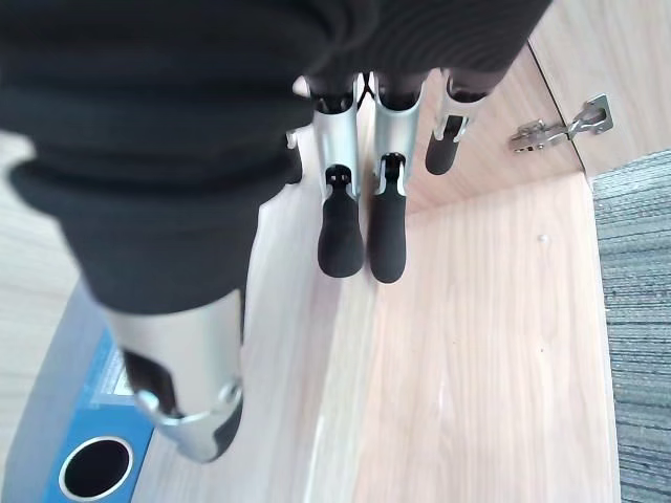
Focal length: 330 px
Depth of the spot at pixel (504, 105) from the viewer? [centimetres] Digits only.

31.4

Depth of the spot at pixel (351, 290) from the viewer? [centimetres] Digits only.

11.5

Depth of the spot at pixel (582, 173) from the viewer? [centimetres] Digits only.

35.3

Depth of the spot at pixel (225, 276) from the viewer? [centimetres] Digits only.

6.3

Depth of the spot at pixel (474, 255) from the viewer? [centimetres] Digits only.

39.0

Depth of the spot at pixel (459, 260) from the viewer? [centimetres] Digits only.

40.0

